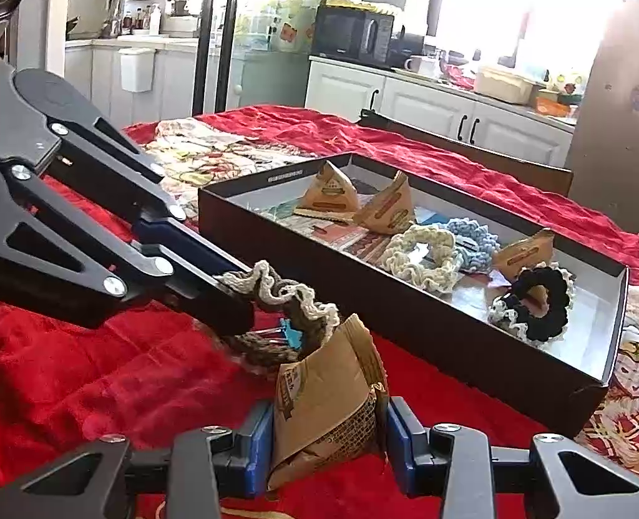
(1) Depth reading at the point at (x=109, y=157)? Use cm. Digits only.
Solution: 18.2
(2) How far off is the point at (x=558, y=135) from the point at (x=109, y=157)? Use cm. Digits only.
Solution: 183.4
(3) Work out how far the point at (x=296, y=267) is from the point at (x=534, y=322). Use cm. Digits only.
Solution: 16.6
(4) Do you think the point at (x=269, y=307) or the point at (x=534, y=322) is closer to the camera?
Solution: point at (x=269, y=307)
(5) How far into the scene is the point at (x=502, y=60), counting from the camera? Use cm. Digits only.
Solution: 203.2
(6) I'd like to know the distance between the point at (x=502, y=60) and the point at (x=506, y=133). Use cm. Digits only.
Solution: 55.8
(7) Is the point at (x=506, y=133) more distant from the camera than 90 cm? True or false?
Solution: true
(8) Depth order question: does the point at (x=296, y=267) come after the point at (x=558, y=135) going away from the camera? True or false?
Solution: false
